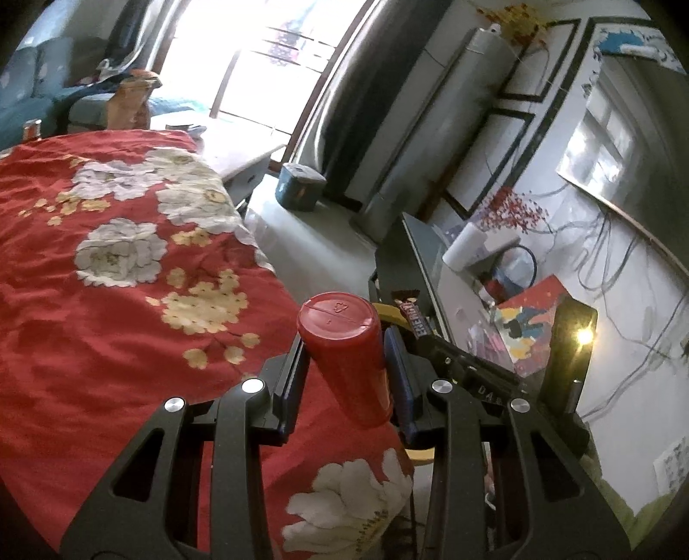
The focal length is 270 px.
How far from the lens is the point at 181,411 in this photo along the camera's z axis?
61 millimetres

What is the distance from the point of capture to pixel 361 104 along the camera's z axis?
5.078 feet

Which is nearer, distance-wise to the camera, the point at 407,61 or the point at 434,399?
the point at 434,399

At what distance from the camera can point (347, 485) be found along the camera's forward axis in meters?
0.148

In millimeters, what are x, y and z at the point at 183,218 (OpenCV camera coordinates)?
(-195, -68, 274)

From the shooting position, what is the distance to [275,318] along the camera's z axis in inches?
9.78

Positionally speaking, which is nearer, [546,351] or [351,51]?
[546,351]

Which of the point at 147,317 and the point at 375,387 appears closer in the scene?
the point at 375,387

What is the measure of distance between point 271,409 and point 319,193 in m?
1.787

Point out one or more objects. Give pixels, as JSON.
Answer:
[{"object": "red flowered cloth", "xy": [86, 323]}]

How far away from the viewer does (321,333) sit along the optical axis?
97 mm

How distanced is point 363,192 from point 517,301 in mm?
1531

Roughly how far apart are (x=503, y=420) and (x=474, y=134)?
1.972m

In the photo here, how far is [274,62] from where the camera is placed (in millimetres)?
1626

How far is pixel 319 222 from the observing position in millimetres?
1779

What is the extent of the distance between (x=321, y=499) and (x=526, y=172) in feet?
4.707

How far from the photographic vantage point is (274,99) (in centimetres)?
182.9

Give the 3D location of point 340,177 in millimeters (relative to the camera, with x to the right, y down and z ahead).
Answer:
(-32, -739, 1937)
